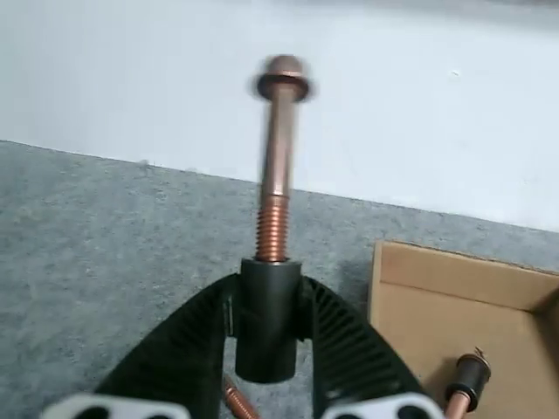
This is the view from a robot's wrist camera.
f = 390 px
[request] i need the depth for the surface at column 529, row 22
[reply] 359 mm
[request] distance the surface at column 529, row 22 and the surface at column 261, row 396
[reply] 389 mm
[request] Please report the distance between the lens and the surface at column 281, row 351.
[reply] 109 mm
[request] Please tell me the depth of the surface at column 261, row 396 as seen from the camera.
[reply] 233 mm
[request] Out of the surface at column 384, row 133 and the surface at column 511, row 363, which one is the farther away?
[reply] the surface at column 384, row 133
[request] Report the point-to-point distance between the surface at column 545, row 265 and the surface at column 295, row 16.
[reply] 345 mm
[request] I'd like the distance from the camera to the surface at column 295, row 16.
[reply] 385 mm
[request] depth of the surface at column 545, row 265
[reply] 387 mm
